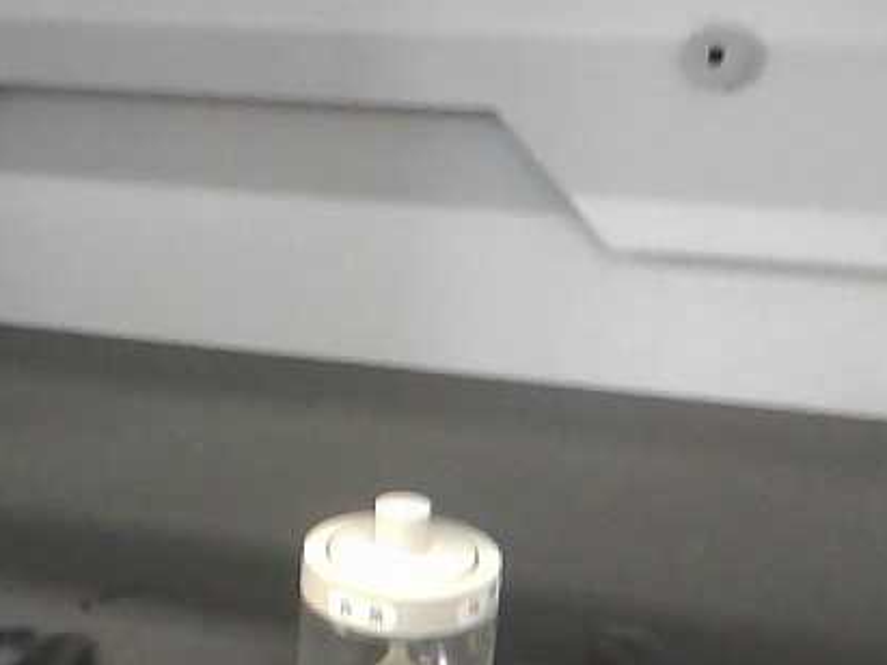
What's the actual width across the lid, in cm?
8 centimetres.

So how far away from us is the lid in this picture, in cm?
41 centimetres.

